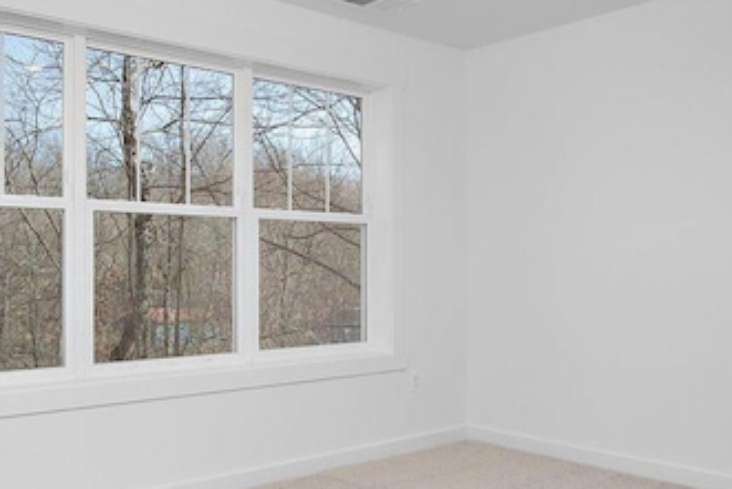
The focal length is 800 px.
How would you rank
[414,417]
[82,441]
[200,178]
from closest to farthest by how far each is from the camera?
[82,441], [200,178], [414,417]

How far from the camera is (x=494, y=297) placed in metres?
5.12

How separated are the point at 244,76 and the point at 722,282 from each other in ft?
8.63

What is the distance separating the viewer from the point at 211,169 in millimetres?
4064

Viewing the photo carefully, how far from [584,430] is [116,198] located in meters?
2.89

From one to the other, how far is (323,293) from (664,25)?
2316mm

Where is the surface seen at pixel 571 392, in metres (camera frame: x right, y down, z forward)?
(1.17, 0.86, 4.71)

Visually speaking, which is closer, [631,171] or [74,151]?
[74,151]

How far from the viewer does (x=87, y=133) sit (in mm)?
3574

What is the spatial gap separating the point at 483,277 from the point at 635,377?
114cm

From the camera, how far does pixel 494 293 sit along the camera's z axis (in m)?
5.11

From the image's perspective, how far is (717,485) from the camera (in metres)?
4.09

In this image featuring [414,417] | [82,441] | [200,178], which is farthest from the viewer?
[414,417]

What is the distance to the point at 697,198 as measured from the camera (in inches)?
166

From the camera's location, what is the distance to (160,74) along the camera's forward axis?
12.7ft

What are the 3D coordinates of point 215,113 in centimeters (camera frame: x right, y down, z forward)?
(-79, -68, 410)

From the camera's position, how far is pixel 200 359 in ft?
13.1

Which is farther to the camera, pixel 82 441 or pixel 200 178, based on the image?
pixel 200 178

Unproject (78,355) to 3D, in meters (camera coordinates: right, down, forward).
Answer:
(-1.29, 0.50, 3.47)

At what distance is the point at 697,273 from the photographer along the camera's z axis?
422 centimetres

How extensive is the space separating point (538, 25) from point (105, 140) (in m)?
2.60

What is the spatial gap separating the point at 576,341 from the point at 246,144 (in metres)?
2.19

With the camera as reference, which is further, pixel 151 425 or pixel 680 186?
pixel 680 186
